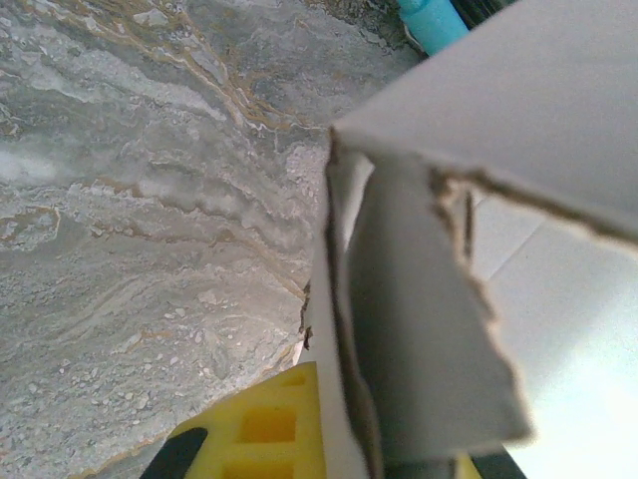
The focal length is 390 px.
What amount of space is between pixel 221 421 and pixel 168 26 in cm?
20.2

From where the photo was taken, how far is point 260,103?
23.1 centimetres

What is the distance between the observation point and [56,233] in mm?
165

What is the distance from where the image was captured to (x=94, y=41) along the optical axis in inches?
6.92

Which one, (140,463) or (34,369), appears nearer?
(34,369)

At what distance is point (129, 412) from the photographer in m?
0.181

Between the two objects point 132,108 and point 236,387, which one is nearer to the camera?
point 132,108

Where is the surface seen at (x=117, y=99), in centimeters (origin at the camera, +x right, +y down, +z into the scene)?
(-9.7, -6.6, 18.1)

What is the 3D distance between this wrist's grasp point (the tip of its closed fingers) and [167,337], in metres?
0.129

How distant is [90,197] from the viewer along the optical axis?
0.174m

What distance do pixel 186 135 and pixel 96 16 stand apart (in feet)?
0.208

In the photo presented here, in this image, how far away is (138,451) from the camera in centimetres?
18.4

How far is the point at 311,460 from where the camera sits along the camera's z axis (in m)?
0.055

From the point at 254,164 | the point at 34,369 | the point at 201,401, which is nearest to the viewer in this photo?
the point at 34,369

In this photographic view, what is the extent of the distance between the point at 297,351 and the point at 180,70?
0.173 m

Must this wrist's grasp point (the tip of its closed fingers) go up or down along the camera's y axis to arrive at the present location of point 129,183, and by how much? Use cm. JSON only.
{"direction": "up", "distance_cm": 6.2}

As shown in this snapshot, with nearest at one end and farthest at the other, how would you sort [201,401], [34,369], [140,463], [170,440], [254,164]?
[170,440], [34,369], [140,463], [201,401], [254,164]

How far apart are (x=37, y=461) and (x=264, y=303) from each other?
12.1 cm

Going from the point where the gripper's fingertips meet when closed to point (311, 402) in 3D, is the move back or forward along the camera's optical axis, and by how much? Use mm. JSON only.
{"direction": "back", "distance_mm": 23}

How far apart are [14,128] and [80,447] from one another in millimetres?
138

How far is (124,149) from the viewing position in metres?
0.183

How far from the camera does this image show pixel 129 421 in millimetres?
181

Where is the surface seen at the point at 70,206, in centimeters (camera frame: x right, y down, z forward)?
(-11.0, -1.5, 16.8)

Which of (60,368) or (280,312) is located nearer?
(60,368)

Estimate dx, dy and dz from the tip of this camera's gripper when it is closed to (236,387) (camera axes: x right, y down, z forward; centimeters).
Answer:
(-5.0, 4.7, 12.4)

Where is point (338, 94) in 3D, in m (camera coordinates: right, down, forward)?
(0.010, -0.101, 0.271)

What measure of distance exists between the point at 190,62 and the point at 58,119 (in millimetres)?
72
